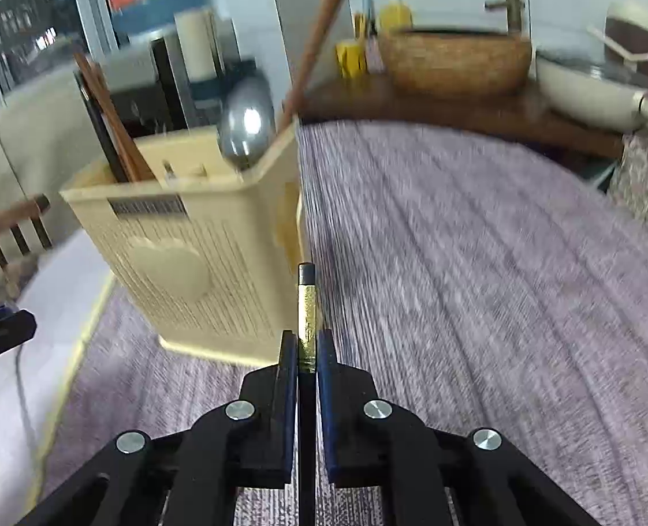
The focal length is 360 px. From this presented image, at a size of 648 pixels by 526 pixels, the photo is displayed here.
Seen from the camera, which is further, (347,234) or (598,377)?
(347,234)

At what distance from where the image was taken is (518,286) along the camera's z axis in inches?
10.74

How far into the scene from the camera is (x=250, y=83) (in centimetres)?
80.4

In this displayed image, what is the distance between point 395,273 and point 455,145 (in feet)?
0.966

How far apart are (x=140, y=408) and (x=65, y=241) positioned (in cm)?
88.3

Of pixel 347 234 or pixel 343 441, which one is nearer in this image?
pixel 343 441

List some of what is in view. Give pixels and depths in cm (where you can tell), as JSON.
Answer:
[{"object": "black chopstick", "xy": [307, 299]}, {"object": "purple striped tabletop", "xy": [477, 282], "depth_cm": 28.4}, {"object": "metal spoon", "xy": [246, 123], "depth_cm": 19.0}]

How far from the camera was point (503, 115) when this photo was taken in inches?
23.04

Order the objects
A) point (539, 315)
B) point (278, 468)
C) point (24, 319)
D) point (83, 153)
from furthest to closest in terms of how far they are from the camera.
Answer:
point (83, 153)
point (539, 315)
point (24, 319)
point (278, 468)

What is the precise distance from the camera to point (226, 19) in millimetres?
776

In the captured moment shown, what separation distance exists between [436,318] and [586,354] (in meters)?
0.128

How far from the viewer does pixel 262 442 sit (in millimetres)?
70

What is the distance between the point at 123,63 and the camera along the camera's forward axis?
667 mm

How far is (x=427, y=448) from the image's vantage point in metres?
0.063

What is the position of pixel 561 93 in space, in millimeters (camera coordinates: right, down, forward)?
(461, -318, 512)

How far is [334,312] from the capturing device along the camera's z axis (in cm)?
28.4

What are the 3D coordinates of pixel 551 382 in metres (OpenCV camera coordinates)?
(0.160, 0.084, 0.202)

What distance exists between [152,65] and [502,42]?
752mm
